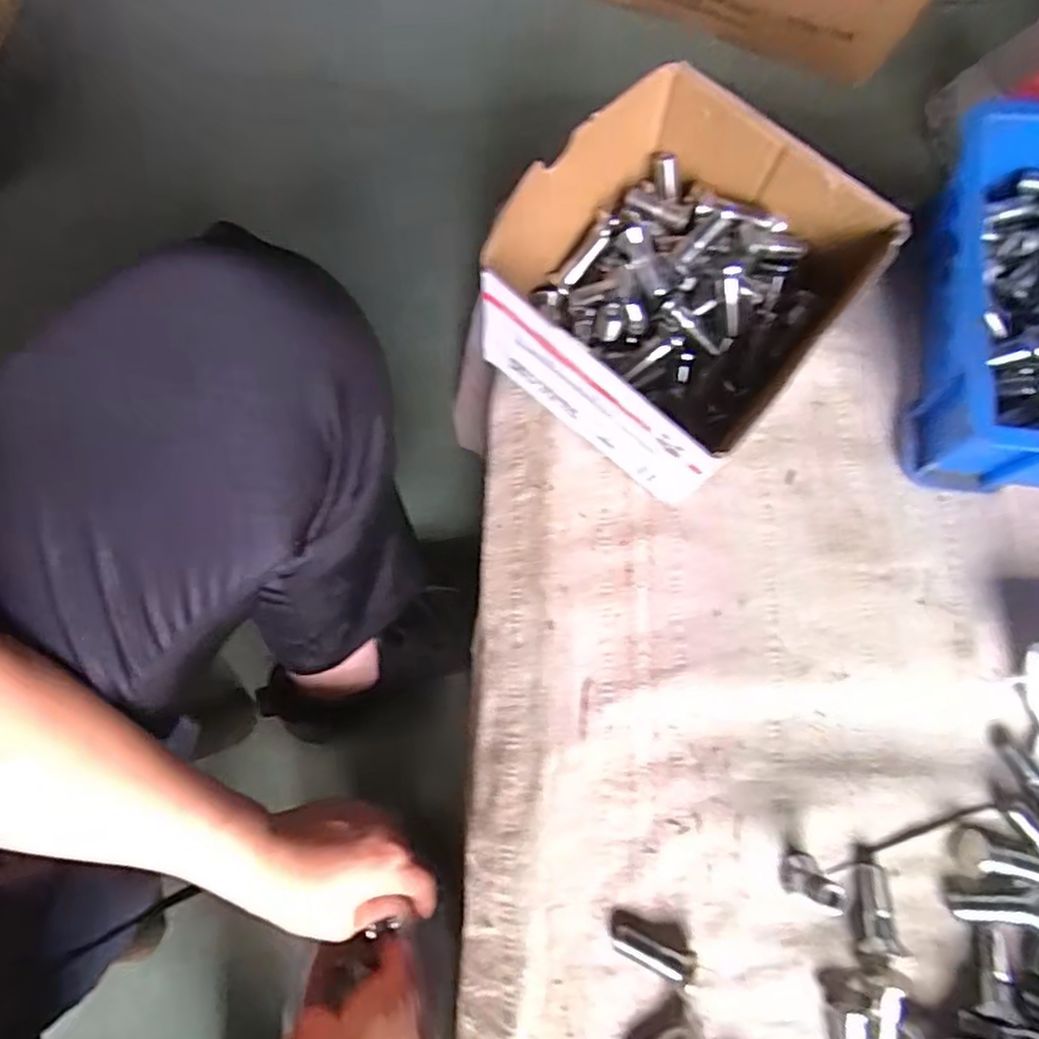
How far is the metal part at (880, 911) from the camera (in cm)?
31.4
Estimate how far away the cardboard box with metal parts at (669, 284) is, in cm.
34.4
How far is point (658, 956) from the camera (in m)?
0.301
